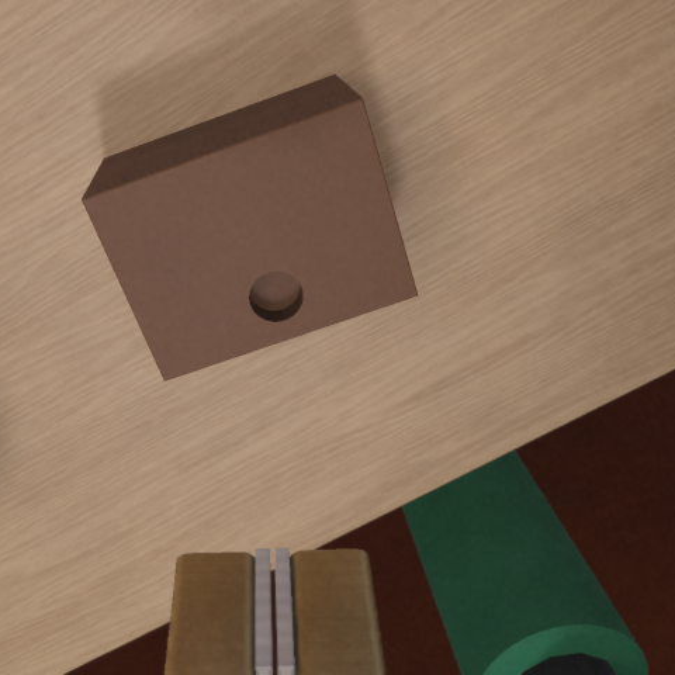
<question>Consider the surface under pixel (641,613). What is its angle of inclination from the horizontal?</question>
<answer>roughly 90 deg</answer>
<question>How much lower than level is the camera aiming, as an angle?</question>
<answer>roughly 64 deg</answer>
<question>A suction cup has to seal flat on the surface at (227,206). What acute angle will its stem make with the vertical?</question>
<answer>roughly 0 deg</answer>
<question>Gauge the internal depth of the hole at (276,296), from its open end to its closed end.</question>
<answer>roughly 0.9 cm</answer>
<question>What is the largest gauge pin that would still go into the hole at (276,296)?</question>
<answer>roughly 1.8 cm</answer>
